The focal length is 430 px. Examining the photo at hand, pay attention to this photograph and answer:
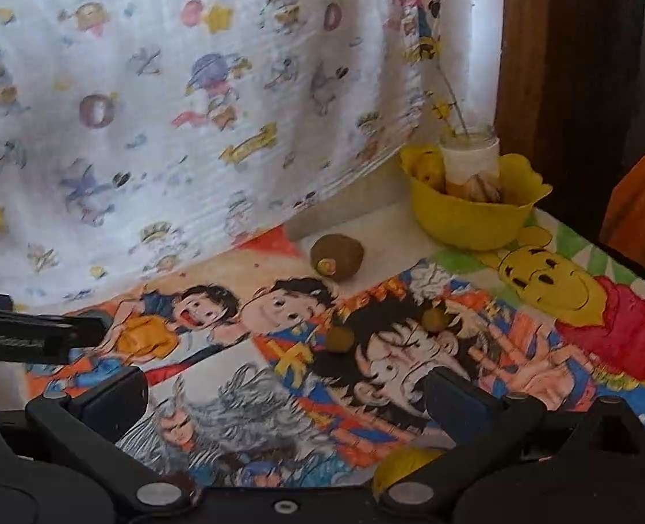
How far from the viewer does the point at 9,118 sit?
0.297 metres

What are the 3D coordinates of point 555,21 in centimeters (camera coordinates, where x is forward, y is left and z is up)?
(51.1, -36.3, 36.4)

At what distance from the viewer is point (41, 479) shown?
50 millimetres

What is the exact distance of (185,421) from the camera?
358 mm

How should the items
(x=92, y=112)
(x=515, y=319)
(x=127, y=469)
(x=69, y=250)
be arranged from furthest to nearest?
(x=515, y=319) > (x=69, y=250) > (x=92, y=112) > (x=127, y=469)

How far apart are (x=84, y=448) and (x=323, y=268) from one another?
1.485 feet

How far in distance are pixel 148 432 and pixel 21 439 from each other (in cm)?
31.1

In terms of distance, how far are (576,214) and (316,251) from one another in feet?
2.004

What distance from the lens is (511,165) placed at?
0.607 m

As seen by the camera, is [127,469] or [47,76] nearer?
[127,469]

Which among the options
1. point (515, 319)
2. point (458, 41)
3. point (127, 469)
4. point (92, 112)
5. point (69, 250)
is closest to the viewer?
point (127, 469)

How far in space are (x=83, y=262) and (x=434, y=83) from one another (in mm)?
522

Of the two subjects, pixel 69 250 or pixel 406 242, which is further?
pixel 406 242

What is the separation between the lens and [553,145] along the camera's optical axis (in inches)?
26.03

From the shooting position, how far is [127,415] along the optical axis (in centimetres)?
10.3

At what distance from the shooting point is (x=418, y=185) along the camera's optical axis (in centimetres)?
54.7

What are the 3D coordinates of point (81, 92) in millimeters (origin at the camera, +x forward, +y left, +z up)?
(326, 216, 157)

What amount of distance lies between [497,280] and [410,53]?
1.060 ft

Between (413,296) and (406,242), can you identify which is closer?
(413,296)

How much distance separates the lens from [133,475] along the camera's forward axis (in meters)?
0.058

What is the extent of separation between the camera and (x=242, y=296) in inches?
20.00

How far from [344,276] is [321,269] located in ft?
0.092

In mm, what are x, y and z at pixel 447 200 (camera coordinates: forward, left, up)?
(514, -155, 76)
